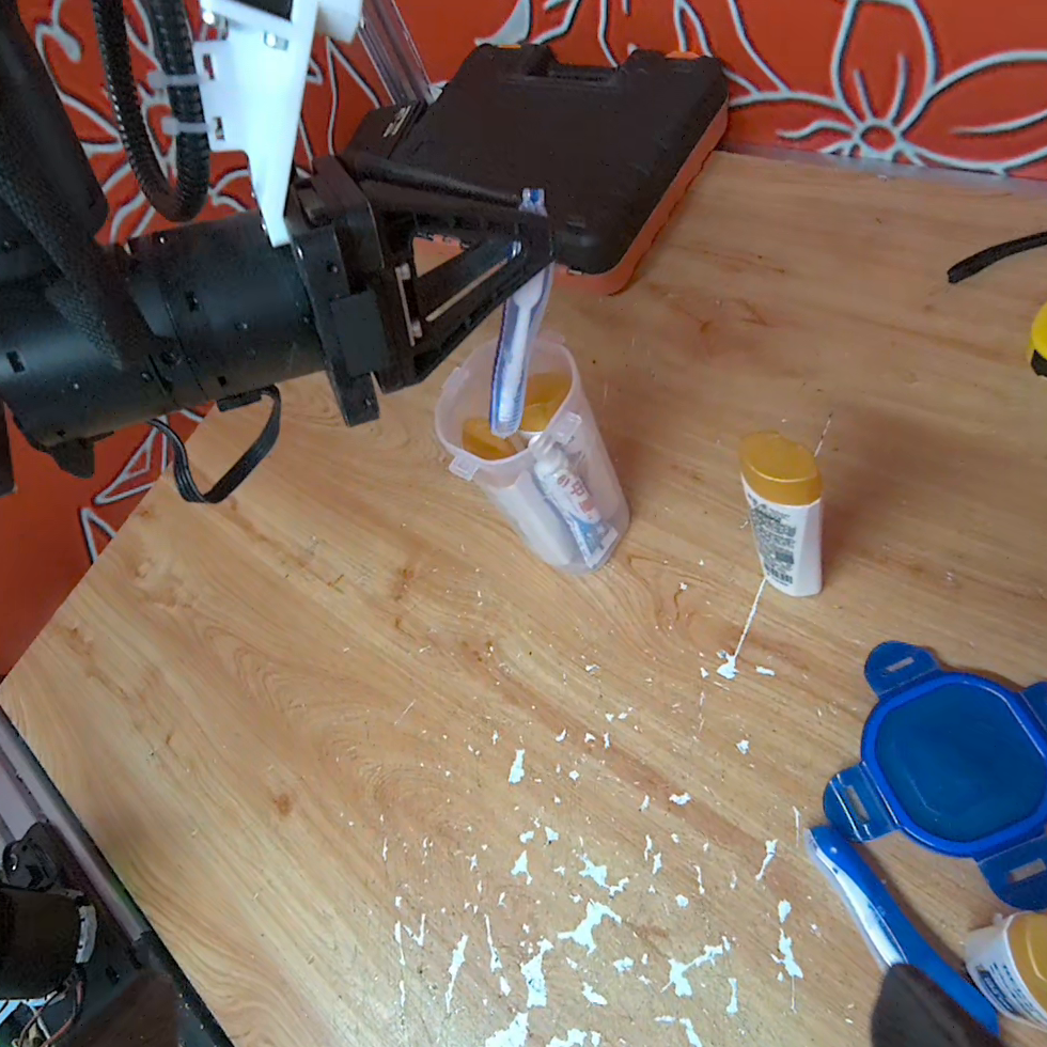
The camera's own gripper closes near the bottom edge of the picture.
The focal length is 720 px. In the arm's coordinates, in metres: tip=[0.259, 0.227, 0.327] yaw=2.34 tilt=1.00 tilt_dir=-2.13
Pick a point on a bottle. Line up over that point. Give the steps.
Bottle: pixel (781, 477)
Going straight down, the gripper lands at: (756, 1010)
Offset right in the image: about 0.051 m
Offset up in the image: about 0.200 m
Image right, in the arm's axes = (cos(yaw), sin(yaw)) = (cos(2.34), sin(2.34)) = (-0.696, 0.718)
Image up, in the arm's axes = (-sin(yaw), cos(yaw)) = (-0.718, -0.696)
Move = offset right * image right + offset up * image up = 0.051 * (-0.696, 0.718) + 0.200 * (-0.718, -0.696) = (-0.179, -0.103) m
Target = tip + move = (0.259, 0.227) + (-0.179, -0.103) = (0.080, 0.124) m
Distance to move = sqrt((-0.179)^2 + (-0.103)^2) = 0.207 m
Lined up already (within 0.02 m)? 0.207 >= 0.02, so no
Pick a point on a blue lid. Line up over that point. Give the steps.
Blue lid: pixel (967, 744)
Going straight down, the gripper lands at: (756, 1010)
Offset right in the image: about 0.118 m
Offset up in the image: about 0.111 m
Image right, in the arm's axes = (cos(yaw), sin(yaw)) = (cos(2.34), sin(2.34)) = (-0.696, 0.718)
Image up, in the arm's axes = (-sin(yaw), cos(yaw)) = (-0.718, -0.696)
Move = offset right * image right + offset up * image up = 0.118 * (-0.696, 0.718) + 0.111 * (-0.718, -0.696) = (-0.162, 0.007) m
Target = tip + move = (0.259, 0.227) + (-0.162, 0.007) = (0.097, 0.234) m
Distance to move = sqrt((-0.162)^2 + 0.007^2) = 0.162 m
Lined up already (within 0.02 m)? 0.162 >= 0.02, so no
